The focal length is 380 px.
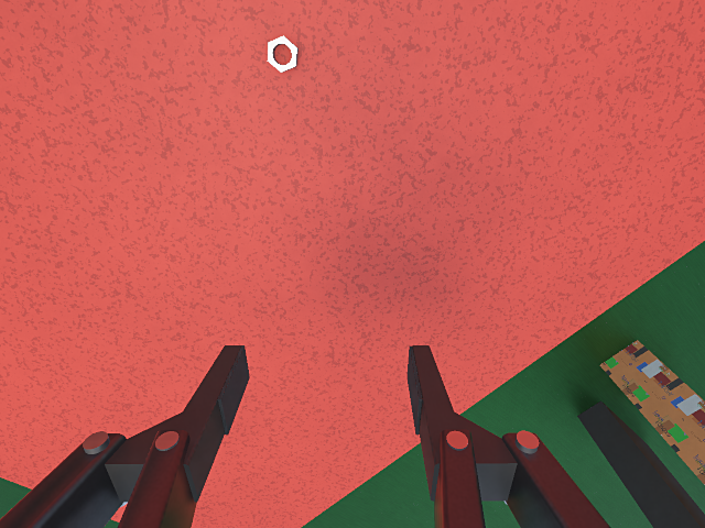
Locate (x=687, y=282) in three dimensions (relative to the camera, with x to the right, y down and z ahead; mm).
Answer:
(1200, 66, 1326)

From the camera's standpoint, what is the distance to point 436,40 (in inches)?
7.07

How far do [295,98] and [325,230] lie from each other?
0.234ft

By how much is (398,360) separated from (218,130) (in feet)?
0.602

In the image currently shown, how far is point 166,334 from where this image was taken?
0.252 m

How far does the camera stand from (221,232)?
0.221 metres

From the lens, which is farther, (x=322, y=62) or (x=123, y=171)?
(x=123, y=171)

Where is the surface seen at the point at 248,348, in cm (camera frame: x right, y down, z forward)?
(-7.0, 5.7, 25.9)

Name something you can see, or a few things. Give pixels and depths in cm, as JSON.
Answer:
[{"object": "nut", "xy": [272, 57], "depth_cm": 17.6}]

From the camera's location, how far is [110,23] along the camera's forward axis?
0.572 feet

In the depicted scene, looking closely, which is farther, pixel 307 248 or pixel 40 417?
pixel 40 417

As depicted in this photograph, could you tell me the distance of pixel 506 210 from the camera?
21.9 centimetres

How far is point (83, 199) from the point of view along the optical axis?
21.0 centimetres

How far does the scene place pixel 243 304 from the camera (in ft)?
0.798

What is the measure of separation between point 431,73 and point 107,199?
7.18 inches

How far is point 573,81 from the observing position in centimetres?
18.9

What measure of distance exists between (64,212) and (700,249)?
1.709 m

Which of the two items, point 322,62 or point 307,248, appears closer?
point 322,62
